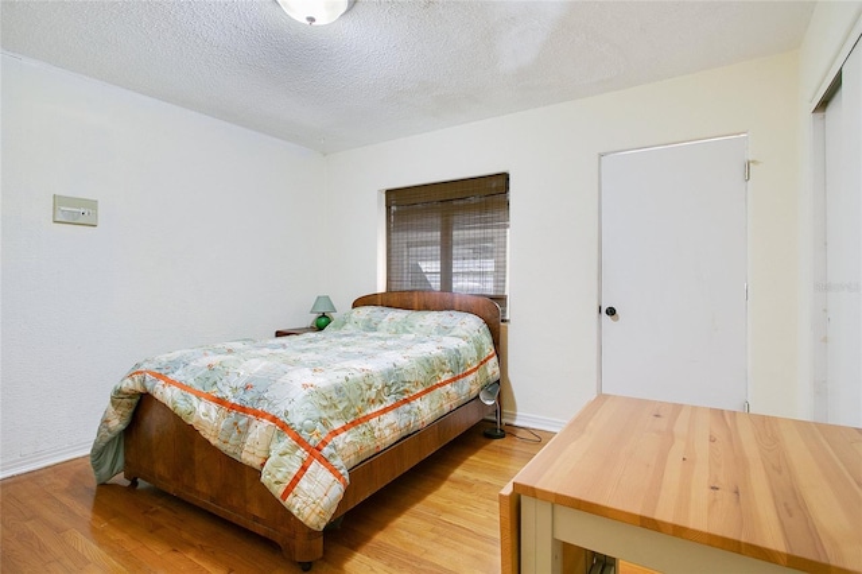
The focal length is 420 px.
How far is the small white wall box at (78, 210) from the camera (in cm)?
263.1
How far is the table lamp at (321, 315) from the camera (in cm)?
394.4
